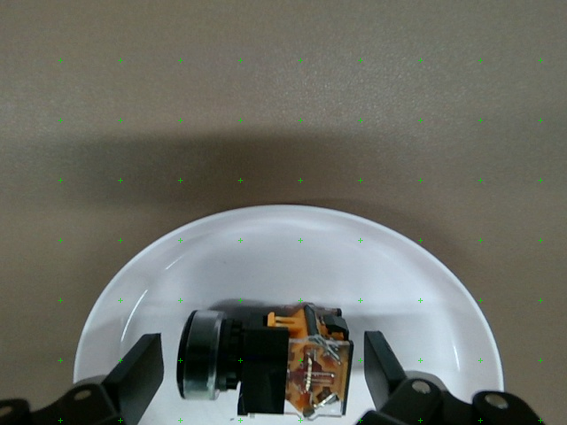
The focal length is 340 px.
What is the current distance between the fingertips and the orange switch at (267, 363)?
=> about 3.3 cm
